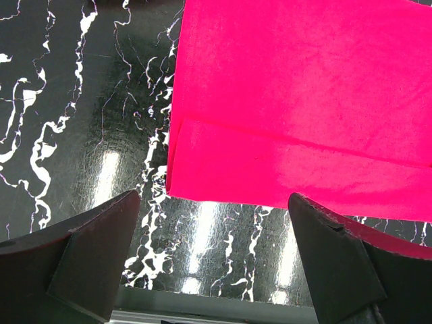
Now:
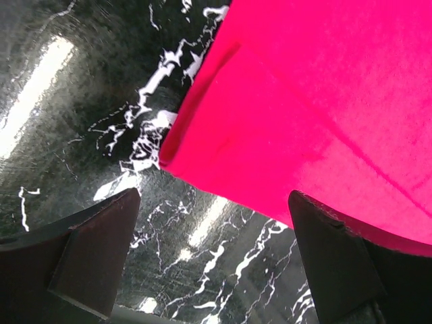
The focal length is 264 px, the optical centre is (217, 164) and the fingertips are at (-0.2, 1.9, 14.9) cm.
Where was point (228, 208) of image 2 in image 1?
[222, 208]
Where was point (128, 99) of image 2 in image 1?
[140, 167]
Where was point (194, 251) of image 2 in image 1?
[213, 243]
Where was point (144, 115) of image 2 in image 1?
[151, 172]
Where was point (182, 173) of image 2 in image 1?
[180, 194]
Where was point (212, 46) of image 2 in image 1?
[171, 125]
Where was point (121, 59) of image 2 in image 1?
[130, 150]
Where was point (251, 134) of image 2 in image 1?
[214, 159]
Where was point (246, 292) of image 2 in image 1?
[266, 265]
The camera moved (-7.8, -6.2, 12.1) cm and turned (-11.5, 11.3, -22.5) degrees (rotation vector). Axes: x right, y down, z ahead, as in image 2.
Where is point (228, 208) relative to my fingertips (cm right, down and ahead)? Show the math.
In image 1: (222, 208)
Lens distortion: small
Corrected for the turn = (222, 208) rotated by (11.5, -11.3, 22.5) degrees = (164, 144)
Parallax in x = 164 - 228 = -64 px
Pixels from centre = 164 - 217 = -53 px
Depth = (focal length * move right - pixels from centre * move ahead) / parallax = (264 * (-7.8) - (-53) * 12.1) / (-64) = (-2059.2 - (-641.3)) / (-64) = -1417.9 / (-64) = 22.2 cm
Right of the camera = (x - centre x) * depth / focal length = (228 - 217) * 22.2 / 264 = 0.9 cm
Down from the camera = (y - centre y) * depth / focal length = (208 - 164) * 22.2 / 264 = 3.7 cm
From the fingertips = (right, down, depth) - fingertips = (0.9, 3.7, 22.2) - (-0.2, 1.9, 14.9) = (1.1, 1.8, 7.3) cm
If I closed now, would that point be between the fingertips? no
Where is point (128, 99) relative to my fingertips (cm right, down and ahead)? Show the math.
In image 1: (140, 167)
Lens distortion: small
Corrected for the turn = (140, 167) rotated by (11.5, -11.3, 22.5) degrees = (93, 68)
Parallax in x = 93 - 128 = -35 px
Pixels from centre = 93 - 217 = -124 px
Depth = (focal length * move right - pixels from centre * move ahead) / parallax = (264 * (-7.8) - (-124) * 12.1) / (-35) = (-2059.2 - (-1500.4)) / (-35) = -558.8 / (-35) = 16.0 cm
Right of the camera = (x - centre x) * depth / focal length = (128 - 217) * 16.0 / 264 = -5.4 cm
Down from the camera = (y - centre y) * depth / focal length = (99 - 164) * 16.0 / 264 = -3.9 cm
From the fingertips = (right, down, depth) - fingertips = (-5.4, -3.9, 16.0) - (-0.2, 1.9, 14.9) = (-5.2, -5.8, 1.1) cm
If I closed now, would that point be between the fingertips? no
